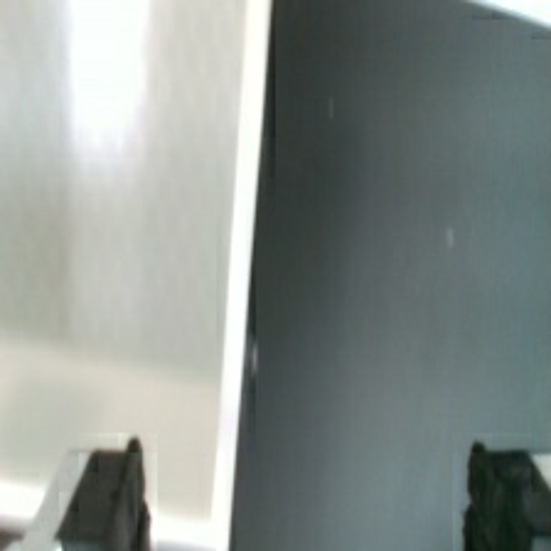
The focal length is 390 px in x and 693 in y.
> How far off is the point at [52, 188] from whoever took this picture in cm? Leave out the unit.
13.4
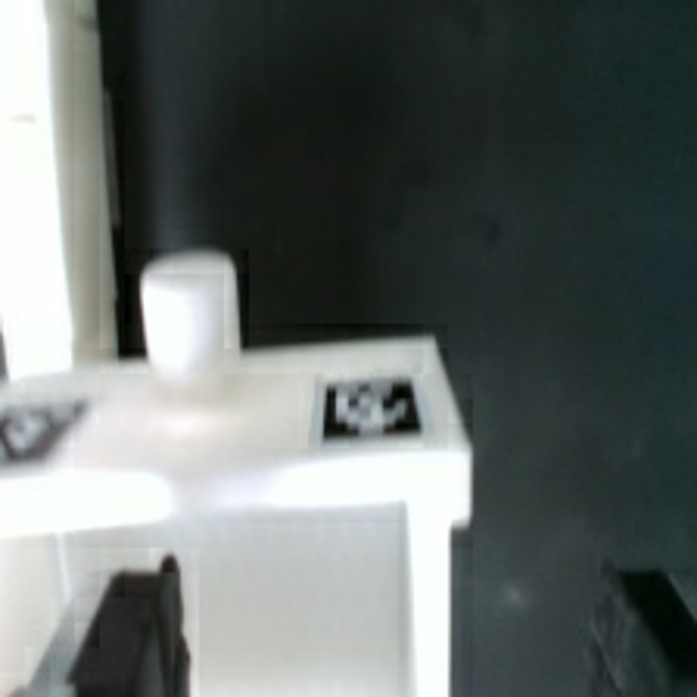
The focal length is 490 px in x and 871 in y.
> How far off is the point at [384, 480] from whoever took this picture in cm? Leave out the unit.
9.0
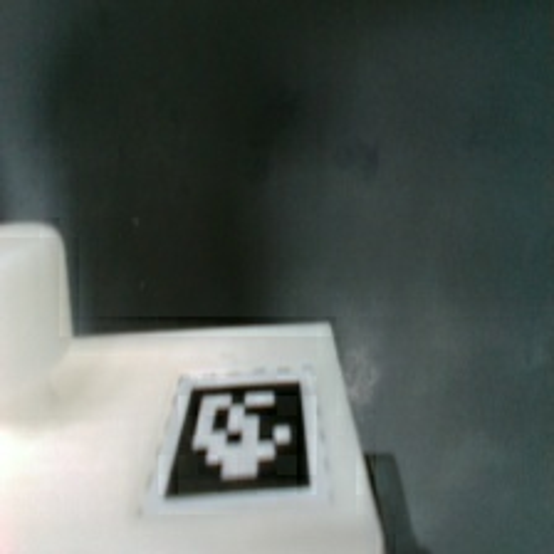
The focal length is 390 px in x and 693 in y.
> How far off is the point at [87, 325] from whoever took this picture in cm? Leave out the unit.
13.2
